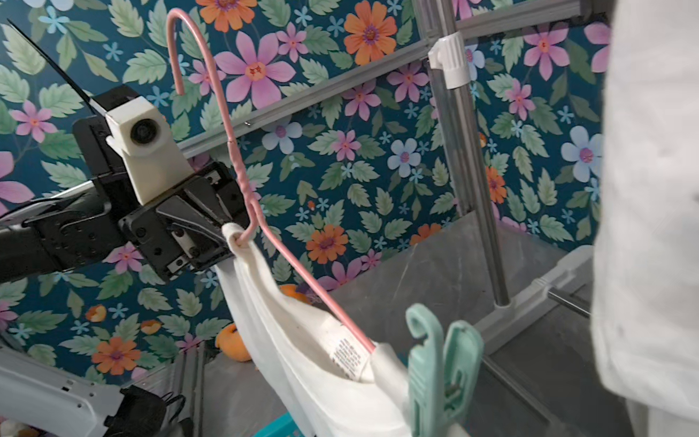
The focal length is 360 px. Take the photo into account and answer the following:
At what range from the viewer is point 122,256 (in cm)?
75.2

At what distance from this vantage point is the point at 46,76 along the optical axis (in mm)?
645

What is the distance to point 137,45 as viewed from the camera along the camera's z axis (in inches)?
26.34

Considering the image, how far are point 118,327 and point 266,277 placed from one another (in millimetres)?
721

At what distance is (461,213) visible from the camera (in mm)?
971

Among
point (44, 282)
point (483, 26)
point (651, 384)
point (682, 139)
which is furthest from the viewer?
point (44, 282)

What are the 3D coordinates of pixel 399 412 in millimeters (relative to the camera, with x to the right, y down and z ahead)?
(21, 73, 141)

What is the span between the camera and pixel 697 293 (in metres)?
0.084

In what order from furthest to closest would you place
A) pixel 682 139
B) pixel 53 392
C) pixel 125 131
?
pixel 53 392, pixel 125 131, pixel 682 139

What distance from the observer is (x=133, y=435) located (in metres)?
0.481

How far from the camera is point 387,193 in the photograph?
899 mm

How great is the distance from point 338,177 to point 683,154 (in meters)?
0.783

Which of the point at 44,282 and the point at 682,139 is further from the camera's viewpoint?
the point at 44,282

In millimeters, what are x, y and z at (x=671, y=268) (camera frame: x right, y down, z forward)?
(80, 12, 87)

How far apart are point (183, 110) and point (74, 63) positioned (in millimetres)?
180

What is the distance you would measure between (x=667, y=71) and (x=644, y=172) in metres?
0.021

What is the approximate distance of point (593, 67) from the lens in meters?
0.503

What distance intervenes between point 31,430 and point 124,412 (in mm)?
459

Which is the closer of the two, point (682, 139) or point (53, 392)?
point (682, 139)

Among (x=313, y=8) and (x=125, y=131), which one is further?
(x=313, y=8)

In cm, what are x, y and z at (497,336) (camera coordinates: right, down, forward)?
(22.3, 16.6, 52.7)

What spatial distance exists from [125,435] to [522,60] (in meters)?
0.801

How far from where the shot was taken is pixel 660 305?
92 mm
